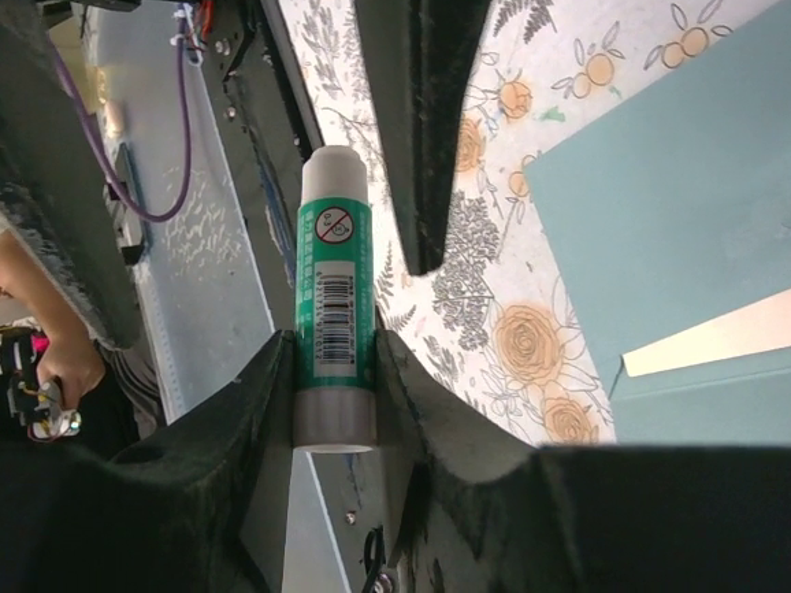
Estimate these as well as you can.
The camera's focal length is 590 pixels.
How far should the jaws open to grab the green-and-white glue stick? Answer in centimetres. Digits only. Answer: 2
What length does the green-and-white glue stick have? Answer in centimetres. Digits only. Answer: 8
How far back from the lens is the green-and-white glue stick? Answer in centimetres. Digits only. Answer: 14
